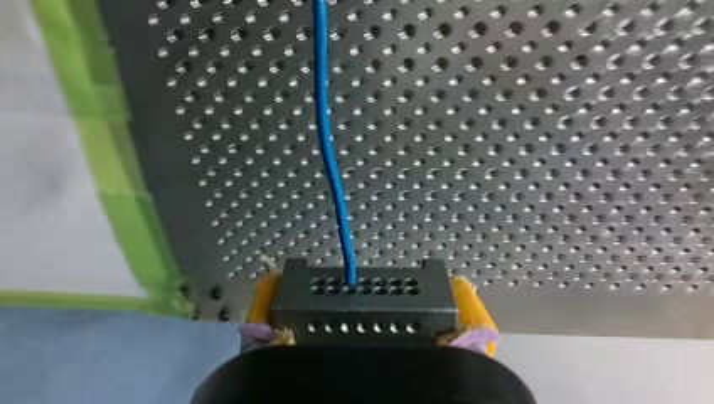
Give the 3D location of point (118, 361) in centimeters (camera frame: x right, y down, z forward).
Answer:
(-29.2, 17.6, 61.8)

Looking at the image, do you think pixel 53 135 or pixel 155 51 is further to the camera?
pixel 53 135

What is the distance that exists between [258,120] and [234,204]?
0.266 feet

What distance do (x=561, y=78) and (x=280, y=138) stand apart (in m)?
0.18

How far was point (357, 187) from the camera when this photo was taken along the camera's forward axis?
14.65 inches

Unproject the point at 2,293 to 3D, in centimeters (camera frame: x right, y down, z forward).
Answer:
(-35.5, 7.7, 50.6)

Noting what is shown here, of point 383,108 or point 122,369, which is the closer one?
point 383,108

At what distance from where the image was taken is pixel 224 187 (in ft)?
1.26

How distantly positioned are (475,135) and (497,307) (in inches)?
7.00

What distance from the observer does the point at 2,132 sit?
0.38 m

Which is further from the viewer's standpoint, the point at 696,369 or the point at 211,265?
the point at 696,369

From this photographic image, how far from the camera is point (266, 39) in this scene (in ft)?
1.00

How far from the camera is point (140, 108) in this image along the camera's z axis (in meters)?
0.35

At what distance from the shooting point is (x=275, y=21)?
29.8 centimetres

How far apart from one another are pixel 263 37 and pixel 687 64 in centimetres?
24.9

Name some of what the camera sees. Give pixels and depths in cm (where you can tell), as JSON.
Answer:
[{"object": "thin blue cable", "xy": [330, 159]}, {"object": "black perforated block connector", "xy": [362, 302]}, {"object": "perforated metal worktop", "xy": [548, 152], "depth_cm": 33.9}]

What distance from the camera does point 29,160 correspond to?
38.9 centimetres

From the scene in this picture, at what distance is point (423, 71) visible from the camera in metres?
0.31
